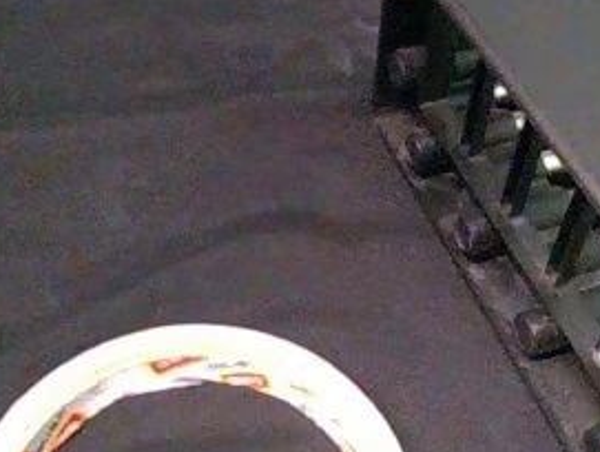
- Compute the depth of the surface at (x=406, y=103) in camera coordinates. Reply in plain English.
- 253 millimetres, roughly.
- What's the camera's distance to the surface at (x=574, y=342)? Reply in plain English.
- Around 188 millimetres.
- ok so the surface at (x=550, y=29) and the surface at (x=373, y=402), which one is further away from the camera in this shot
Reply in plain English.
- The surface at (x=373, y=402), I'd say.
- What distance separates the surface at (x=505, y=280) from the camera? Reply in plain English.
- The surface at (x=505, y=280) sits about 217 millimetres away.
